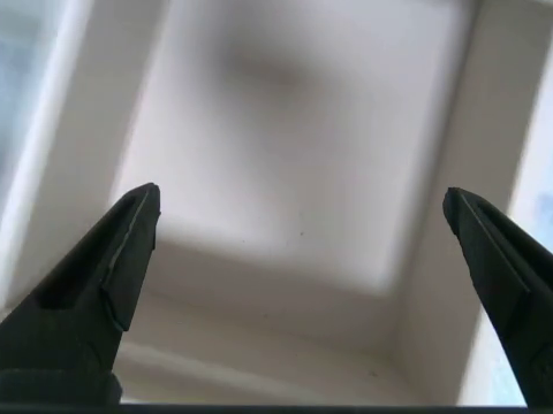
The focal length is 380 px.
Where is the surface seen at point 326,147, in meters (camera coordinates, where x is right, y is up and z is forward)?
(0.051, 0.060, 0.382)

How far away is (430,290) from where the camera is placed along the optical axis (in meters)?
0.340

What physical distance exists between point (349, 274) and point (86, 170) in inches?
10.33

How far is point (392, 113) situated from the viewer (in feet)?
1.250

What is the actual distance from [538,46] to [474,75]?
0.267ft

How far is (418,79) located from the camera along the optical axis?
38.0 cm

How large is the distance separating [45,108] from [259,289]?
0.246 m

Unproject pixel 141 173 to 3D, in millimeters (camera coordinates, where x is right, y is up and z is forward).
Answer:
(-136, 34, 379)

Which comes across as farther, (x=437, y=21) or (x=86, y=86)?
(x=437, y=21)

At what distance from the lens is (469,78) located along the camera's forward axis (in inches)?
14.18

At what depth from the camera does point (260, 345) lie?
1.118 ft

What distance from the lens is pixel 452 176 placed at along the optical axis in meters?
0.351

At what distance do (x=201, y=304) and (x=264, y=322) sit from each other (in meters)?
0.067

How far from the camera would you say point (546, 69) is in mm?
258

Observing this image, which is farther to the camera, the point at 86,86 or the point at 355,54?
the point at 355,54

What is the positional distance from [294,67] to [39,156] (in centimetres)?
24.3

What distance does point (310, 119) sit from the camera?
0.380 meters

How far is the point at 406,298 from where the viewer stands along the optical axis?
0.383 meters

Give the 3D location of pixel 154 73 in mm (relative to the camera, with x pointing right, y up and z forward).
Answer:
(-121, 133, 373)

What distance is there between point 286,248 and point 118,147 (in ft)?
0.626
